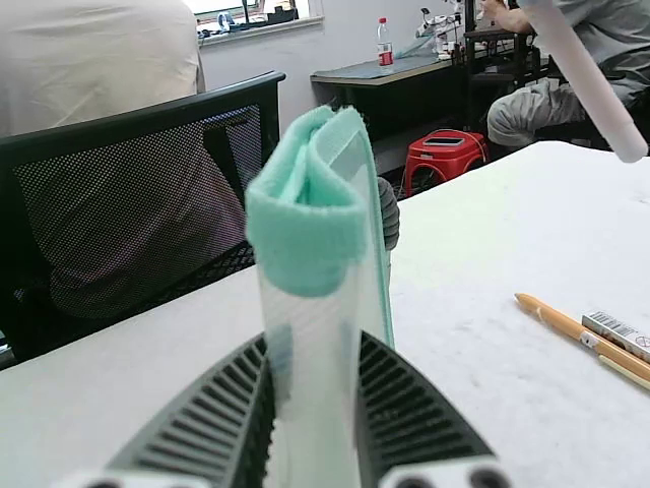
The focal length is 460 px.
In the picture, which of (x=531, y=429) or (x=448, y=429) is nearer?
(x=448, y=429)

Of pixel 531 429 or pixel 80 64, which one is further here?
pixel 80 64

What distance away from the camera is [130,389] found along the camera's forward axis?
0.372 meters

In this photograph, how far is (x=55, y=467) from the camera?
1.050 feet

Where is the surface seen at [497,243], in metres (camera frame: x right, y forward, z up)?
(0.181, 0.492, -0.003)

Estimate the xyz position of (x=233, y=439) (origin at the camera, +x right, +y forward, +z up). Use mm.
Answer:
(-18, 87, -37)

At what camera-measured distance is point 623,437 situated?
27.2 centimetres

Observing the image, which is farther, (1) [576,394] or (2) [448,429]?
(1) [576,394]

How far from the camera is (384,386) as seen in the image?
4.02 inches

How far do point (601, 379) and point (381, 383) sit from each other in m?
0.278

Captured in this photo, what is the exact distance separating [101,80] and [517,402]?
2.380 feet

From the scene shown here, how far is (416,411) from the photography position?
0.095 metres

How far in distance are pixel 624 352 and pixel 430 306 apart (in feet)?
0.508

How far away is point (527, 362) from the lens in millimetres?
339

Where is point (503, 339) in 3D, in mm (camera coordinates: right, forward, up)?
(140, 366, -78)

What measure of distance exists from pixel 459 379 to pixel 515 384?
0.038m

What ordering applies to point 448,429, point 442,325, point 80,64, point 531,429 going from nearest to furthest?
point 448,429 → point 531,429 → point 442,325 → point 80,64

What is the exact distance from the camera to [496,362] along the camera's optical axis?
13.65 inches

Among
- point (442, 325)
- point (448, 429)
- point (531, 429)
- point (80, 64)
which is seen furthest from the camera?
point (80, 64)

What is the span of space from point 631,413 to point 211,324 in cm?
32.8

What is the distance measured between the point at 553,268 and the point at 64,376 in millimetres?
459

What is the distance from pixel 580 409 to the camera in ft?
0.968

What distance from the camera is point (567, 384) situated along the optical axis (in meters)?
0.314
